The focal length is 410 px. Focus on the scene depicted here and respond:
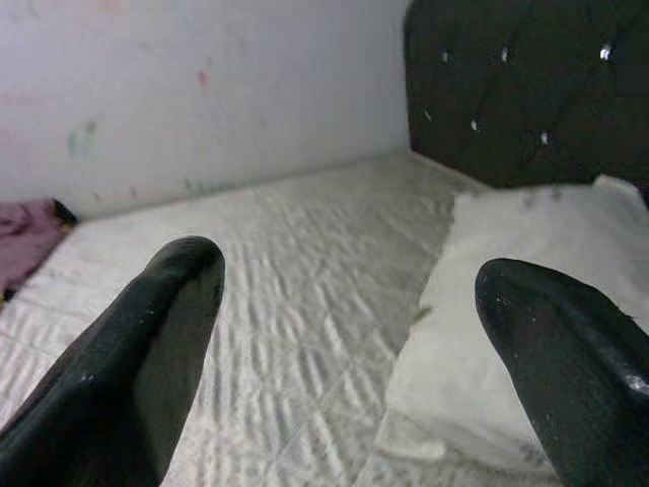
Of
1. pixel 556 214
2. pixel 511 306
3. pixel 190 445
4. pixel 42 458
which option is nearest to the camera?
pixel 42 458

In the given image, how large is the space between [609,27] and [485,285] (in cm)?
85.2

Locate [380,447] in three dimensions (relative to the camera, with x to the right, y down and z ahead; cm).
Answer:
(6.7, 24.9, 50.0)

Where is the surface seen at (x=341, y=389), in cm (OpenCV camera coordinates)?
(2.2, 21.0, 59.2)

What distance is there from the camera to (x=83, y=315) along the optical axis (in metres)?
0.873

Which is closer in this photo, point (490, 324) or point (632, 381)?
point (632, 381)

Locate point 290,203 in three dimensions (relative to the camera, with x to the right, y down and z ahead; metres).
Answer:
(-0.110, -0.124, 1.276)

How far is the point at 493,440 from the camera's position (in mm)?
418

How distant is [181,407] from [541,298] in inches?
2.83

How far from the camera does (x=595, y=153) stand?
797 mm

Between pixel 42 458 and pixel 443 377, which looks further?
pixel 443 377

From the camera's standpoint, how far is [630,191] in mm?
730

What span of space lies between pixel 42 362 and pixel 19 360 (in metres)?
0.053

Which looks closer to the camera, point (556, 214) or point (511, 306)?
point (511, 306)

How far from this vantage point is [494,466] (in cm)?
45.8

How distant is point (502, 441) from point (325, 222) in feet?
2.499

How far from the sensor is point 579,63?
781 millimetres

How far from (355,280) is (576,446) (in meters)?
0.769

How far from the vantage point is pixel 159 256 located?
8.9cm

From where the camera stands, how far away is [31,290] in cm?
101.3

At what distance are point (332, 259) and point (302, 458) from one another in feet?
1.584

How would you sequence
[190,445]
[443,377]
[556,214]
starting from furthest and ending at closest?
[556,214], [190,445], [443,377]

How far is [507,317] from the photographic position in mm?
90
